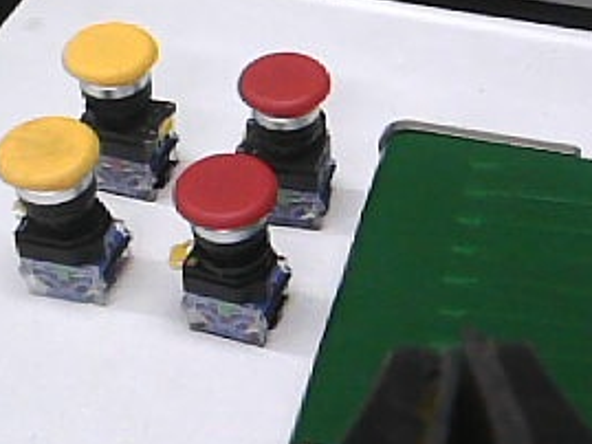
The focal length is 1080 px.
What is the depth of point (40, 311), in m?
0.448
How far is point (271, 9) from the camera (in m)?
0.609
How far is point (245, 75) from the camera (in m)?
0.449
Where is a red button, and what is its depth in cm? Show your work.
Pixel: (282, 84)
Opposite edges: (238, 85), (329, 85)
Apparent span = 329 - 238 = 91 px
Real span ≈ 3.7 cm
Depth = focal length × real span / apparent span = 1080 × 3.7 / 91 = 43.9 cm
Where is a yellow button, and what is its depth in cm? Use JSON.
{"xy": [47, 152], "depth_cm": 40.7}
